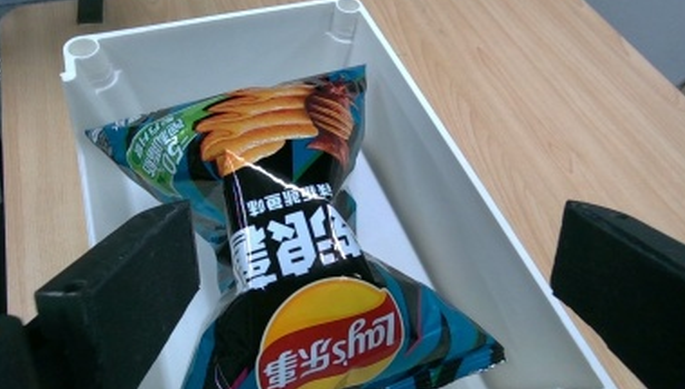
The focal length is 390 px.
> How far does the camera sit from the spot at (279, 248) (cm)? Answer in JSON.
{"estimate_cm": 14.5}
> Estimate depth: the bag at (293, 245). (Unit: cm) Answer in JSON.
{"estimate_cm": 14.6}
> Which object lies further away from the lens, the spot at (429, 312) or the spot at (42, 38)? Answer in JSON.
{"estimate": "spot at (42, 38)"}
> Give the pixel coordinates of the tray. Answer in JSON.
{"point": [465, 198]}
